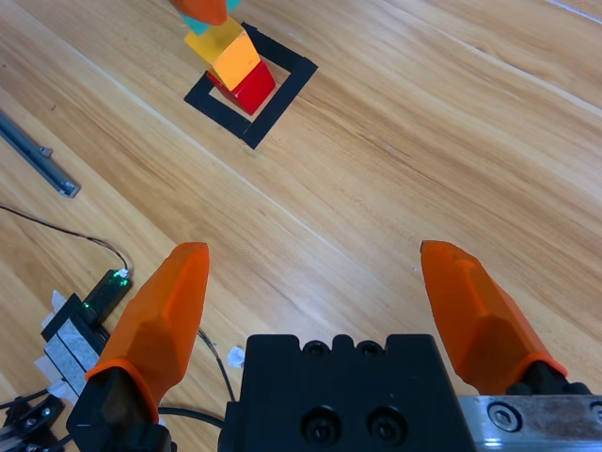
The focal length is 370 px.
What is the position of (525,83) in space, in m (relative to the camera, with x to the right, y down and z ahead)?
(0.192, -0.128, 0.311)

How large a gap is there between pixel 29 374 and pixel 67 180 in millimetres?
204

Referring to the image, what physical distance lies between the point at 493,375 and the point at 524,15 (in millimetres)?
348

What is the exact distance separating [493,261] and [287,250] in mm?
172

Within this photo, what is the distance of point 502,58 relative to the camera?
31.8 centimetres

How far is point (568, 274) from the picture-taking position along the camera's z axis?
0.28 meters

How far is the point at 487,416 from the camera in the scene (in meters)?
0.07

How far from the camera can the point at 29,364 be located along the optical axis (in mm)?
376

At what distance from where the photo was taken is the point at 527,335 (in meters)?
0.09

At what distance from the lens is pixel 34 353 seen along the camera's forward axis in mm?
377

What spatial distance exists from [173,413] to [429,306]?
242 millimetres

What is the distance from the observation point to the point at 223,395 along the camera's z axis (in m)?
0.33

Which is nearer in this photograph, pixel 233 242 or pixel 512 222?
pixel 512 222

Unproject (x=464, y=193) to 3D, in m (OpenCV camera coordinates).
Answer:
(0.137, -0.034, 0.309)

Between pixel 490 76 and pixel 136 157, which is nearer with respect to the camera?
pixel 490 76

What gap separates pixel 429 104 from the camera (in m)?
0.33

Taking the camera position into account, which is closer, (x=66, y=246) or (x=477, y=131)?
(x=477, y=131)

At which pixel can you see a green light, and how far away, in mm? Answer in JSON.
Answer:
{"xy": [104, 297], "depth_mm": 355}
